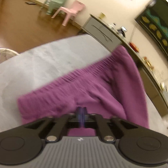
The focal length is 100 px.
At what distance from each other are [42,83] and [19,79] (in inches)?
1.93

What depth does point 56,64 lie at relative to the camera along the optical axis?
0.755 feet

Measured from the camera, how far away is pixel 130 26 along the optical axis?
4.346 ft

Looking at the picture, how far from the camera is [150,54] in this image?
140.0 centimetres

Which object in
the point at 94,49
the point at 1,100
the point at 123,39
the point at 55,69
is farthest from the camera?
the point at 123,39

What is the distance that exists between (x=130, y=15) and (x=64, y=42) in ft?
5.319

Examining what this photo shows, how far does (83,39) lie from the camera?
40.6 cm

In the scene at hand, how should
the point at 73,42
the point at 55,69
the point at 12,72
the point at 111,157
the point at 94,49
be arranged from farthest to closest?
the point at 94,49
the point at 73,42
the point at 55,69
the point at 12,72
the point at 111,157

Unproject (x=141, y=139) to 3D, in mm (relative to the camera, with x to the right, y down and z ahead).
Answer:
(43, 40, 54)

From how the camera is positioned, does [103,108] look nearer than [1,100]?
No

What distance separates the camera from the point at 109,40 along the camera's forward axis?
133.4 centimetres

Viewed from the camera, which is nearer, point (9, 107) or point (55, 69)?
point (9, 107)

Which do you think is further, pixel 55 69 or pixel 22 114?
pixel 55 69

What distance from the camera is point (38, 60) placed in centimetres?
20.6

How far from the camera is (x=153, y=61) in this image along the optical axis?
1437 mm

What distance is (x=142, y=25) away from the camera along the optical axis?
3.804 feet

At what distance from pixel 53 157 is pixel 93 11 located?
1985mm

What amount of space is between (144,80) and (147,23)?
3.195 feet

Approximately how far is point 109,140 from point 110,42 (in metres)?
1.506

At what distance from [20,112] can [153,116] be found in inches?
23.88

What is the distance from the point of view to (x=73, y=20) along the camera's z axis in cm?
161.4

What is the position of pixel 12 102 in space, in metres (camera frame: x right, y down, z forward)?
(-0.119, 0.029, 0.128)

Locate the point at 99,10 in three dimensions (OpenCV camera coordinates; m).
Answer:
(0.290, -1.345, 1.381)
